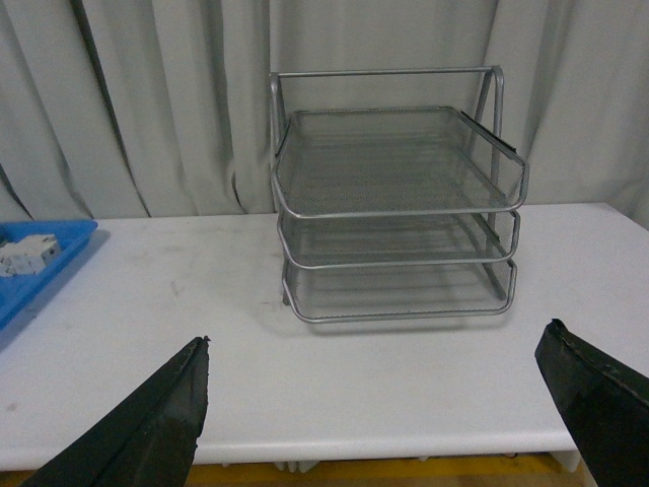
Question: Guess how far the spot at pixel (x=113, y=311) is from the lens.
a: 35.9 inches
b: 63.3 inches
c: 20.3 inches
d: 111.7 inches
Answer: c

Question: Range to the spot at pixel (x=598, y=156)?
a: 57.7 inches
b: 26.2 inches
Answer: b

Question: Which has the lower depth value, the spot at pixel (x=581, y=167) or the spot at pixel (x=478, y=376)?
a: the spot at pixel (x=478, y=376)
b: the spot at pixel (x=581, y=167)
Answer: a

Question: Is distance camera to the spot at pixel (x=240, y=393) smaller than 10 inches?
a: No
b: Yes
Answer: a

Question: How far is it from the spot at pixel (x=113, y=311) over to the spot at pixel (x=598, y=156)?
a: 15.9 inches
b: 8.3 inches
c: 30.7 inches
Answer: c

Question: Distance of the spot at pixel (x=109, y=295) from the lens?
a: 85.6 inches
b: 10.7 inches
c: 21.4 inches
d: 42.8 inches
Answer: c

